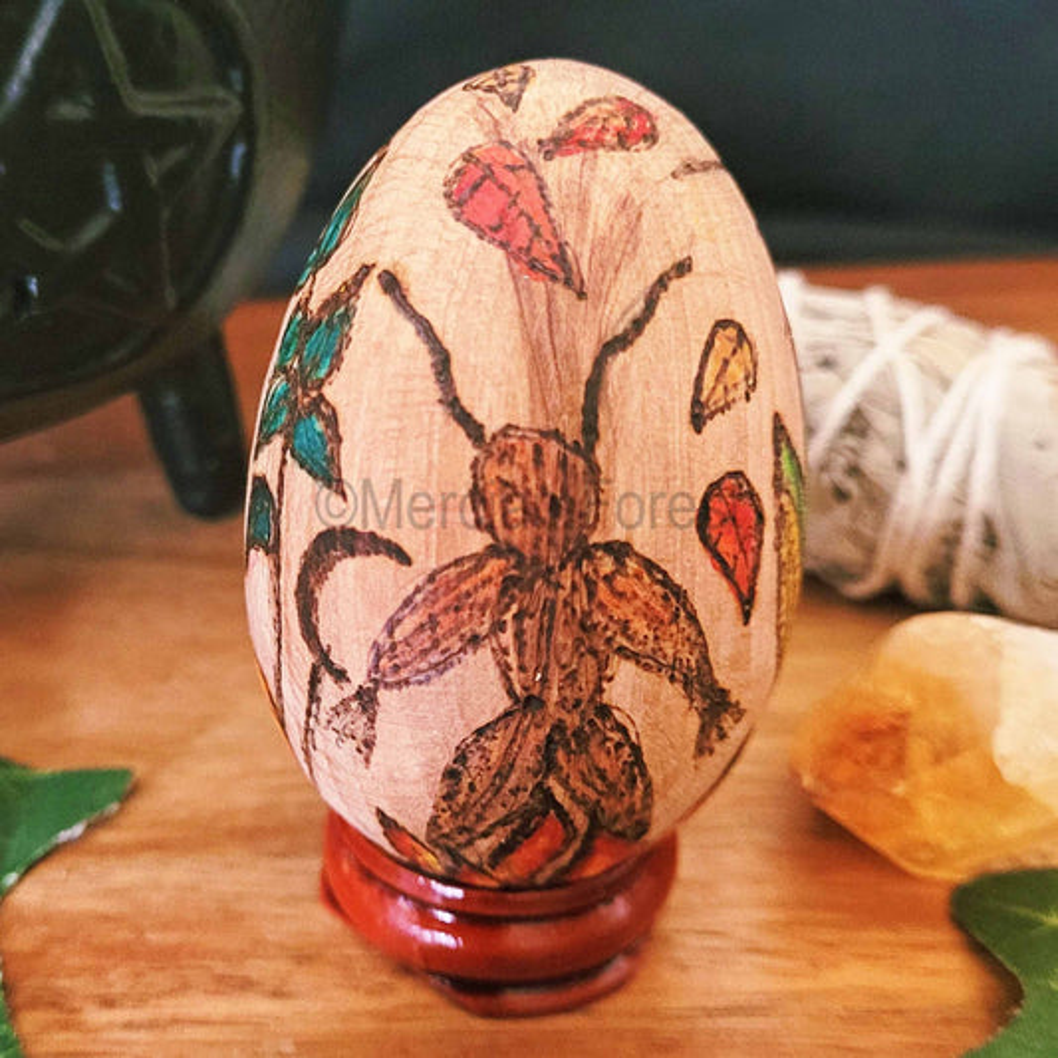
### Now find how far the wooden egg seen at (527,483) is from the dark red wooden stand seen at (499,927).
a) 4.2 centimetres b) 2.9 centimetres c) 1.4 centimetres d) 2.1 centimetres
a

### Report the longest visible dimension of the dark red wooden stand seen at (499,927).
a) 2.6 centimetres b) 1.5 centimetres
a

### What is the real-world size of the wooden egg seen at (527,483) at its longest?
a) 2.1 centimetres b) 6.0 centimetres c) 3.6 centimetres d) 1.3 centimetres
b

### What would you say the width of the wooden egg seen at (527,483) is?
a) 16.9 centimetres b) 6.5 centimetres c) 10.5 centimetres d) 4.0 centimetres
d

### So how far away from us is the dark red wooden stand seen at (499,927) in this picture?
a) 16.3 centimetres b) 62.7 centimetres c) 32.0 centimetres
a

